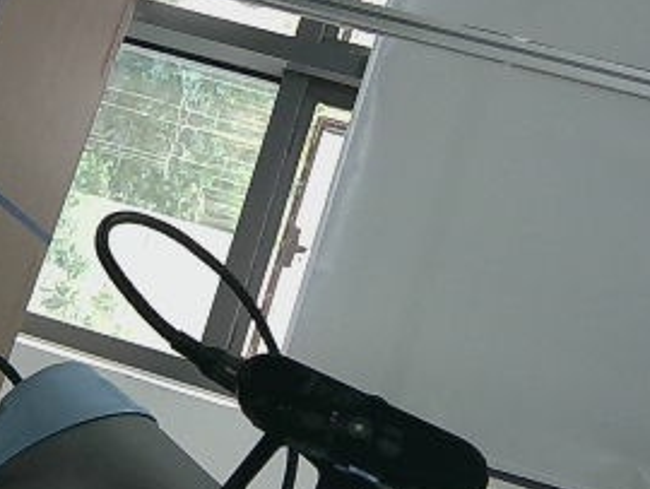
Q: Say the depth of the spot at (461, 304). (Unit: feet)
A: roughly 8.3 ft
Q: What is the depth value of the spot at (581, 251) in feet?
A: roughly 8.3 ft
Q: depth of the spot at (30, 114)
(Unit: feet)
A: roughly 3.8 ft
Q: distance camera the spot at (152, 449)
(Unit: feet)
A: roughly 1.8 ft
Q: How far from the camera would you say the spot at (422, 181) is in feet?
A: roughly 8.4 ft
